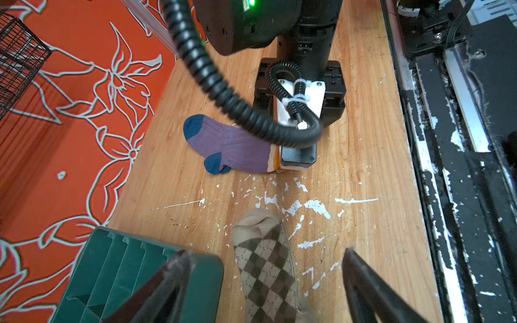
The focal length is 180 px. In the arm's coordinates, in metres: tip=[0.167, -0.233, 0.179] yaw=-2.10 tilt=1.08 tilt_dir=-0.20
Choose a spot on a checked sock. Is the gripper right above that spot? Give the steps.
Checked sock: at (264, 282)
Spot straight below the gripper: (331, 262)
Error right in the picture: about -0.088 m
Error up in the picture: about -0.019 m
Picture right, in the arm's axes = (cos(yaw), sin(yaw)) = (cos(-2.10), sin(-2.10)) = (-0.505, -0.863)
Picture up, in the arm's axes = (-sin(yaw), cos(yaw)) = (0.863, -0.505)
Move = error right * picture right + error up * picture up = -0.088 * (-0.505, -0.863) + (-0.019) * (0.863, -0.505) = (0.028, 0.086) m
New position = tip + move = (0.167, -0.233) + (0.028, 0.086) = (0.195, -0.147) m
Distance to move = sqrt(0.028^2 + 0.086^2) = 0.090 m
Lined up (within 0.02 m)? 0.090 >= 0.02, so no
